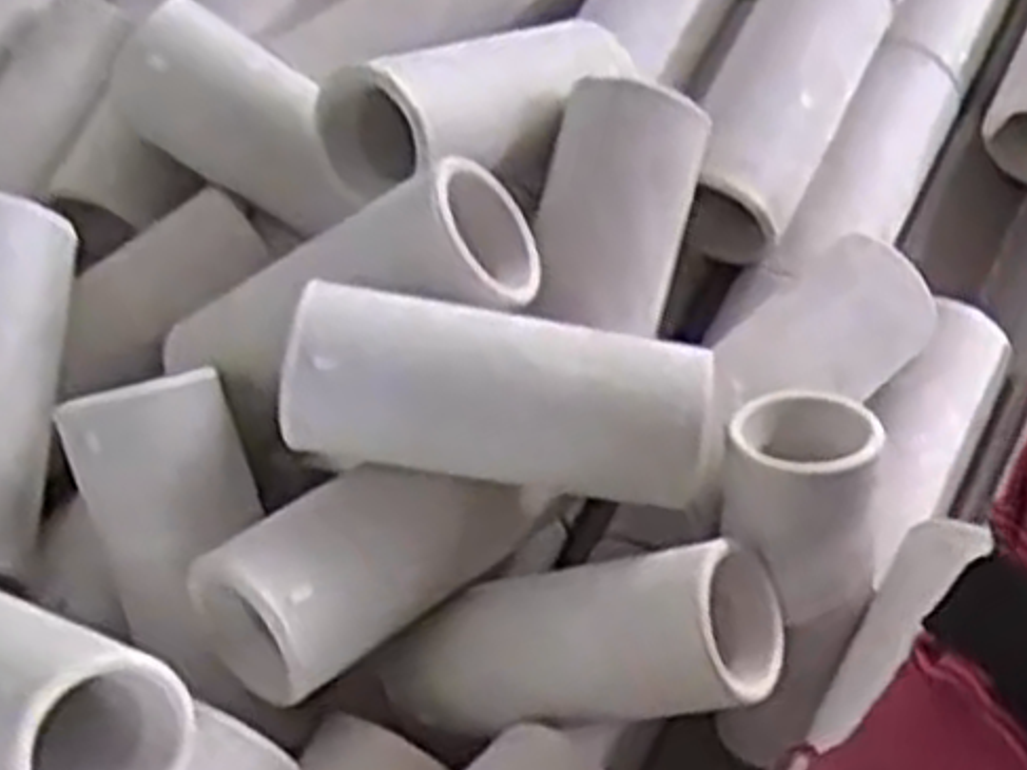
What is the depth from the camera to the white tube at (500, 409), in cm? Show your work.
Opposite edges: (280, 365), (720, 438)
True size parallel to the image plane ≈ 10.8 cm
Apparent size = √((720 - 280)² + (438 - 365)²) = 446 px
Focal length ≈ 1550 px
Distance = focal length · true size / apparent size = 1550 · 10.8 / 446 = 37.5 cm
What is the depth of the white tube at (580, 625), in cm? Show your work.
Opposite edges: (382, 687), (781, 612)
True size parallel to the image plane ≈ 10.2 cm
Apparent size = √((781 - 382)² + (687 - 612)²) = 406 px
Distance = focal length · true size / apparent size = 1550 · 10.2 / 406 = 38.9 cm
